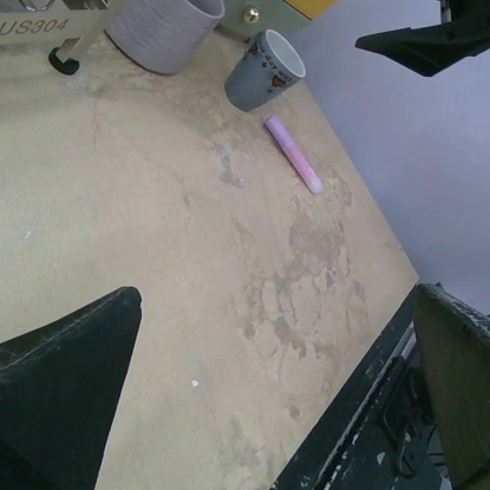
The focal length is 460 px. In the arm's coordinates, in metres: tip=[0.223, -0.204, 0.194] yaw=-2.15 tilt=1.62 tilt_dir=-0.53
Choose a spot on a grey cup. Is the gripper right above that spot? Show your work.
Grey cup: at (175, 7)
Where the gripper would land: (21, 443)
Error right in the image ≈ -0.048 m, ignoring height (the point only appears right of the landing spot because of the viewpoint)
Error up in the image ≈ 0.350 m
Image right, in the arm's axes = (cos(yaw), sin(yaw)) = (cos(-2.15), sin(-2.15)) = (-0.547, -0.837)
Image up, in the arm's axes = (-sin(yaw), cos(yaw)) = (0.837, -0.547)
Move = error right * image right + error up * image up = -0.048 * (-0.547, -0.837) + 0.350 * (0.837, -0.547) = (0.319, -0.151) m
Target = tip + move = (0.223, -0.204) + (0.319, -0.151) = (0.542, -0.355) m
Length of the move = sqrt(0.319^2 + (-0.151)^2) = 0.353 m
Lined up (within 0.02 m)? 0.353 >= 0.02, so no
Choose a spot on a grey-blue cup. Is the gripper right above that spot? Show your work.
Grey-blue cup: at (269, 66)
Where the gripper would land: (21, 443)
Error right in the image ≈ 0.072 m
Error up in the image ≈ 0.410 m
Image right, in the arm's axes = (cos(yaw), sin(yaw)) = (cos(-2.15), sin(-2.15)) = (-0.547, -0.837)
Image up, in the arm's axes = (-sin(yaw), cos(yaw)) = (0.837, -0.547)
Move = error right * image right + error up * image up = 0.072 * (-0.547, -0.837) + 0.410 * (0.837, -0.547) = (0.304, -0.285) m
Target = tip + move = (0.223, -0.204) + (0.304, -0.285) = (0.527, -0.489) m
Length of the move = sqrt(0.304^2 + (-0.285)^2) = 0.417 m
Lined up (within 0.02 m)? 0.417 >= 0.02, so no
